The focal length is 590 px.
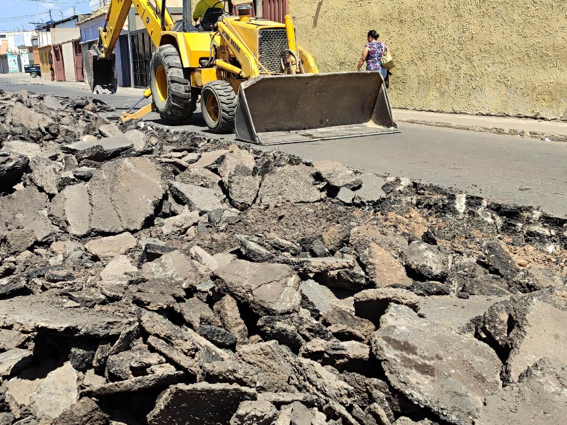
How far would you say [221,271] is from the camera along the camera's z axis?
3637mm

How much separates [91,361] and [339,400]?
52.7 inches

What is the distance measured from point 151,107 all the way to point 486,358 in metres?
10.8

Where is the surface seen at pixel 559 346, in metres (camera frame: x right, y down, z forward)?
(1.27, 0.62, 2.77)

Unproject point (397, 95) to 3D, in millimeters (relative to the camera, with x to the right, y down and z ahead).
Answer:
(2806, -2893, 14740)

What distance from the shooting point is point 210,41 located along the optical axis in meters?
10.5

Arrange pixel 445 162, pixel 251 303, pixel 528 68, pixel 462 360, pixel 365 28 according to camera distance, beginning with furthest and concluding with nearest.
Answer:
1. pixel 365 28
2. pixel 528 68
3. pixel 445 162
4. pixel 251 303
5. pixel 462 360

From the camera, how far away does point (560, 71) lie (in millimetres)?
10963

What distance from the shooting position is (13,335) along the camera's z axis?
337 cm

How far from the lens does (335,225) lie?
457 cm

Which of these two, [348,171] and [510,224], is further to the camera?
[348,171]

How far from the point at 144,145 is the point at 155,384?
4962 mm

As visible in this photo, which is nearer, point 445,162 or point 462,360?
point 462,360

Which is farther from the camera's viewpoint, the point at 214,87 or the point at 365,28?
the point at 365,28

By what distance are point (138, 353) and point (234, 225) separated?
6.54 ft

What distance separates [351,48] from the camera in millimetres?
15891

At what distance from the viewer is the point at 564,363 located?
8.70ft

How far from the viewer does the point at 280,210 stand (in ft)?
16.6

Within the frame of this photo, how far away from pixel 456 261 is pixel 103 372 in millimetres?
2326

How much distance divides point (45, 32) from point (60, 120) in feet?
212

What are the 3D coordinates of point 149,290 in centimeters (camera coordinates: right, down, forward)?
(-81, 47, 351)

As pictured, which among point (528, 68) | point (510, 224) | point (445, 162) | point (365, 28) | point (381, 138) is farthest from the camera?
point (365, 28)

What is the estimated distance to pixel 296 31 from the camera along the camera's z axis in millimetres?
17912
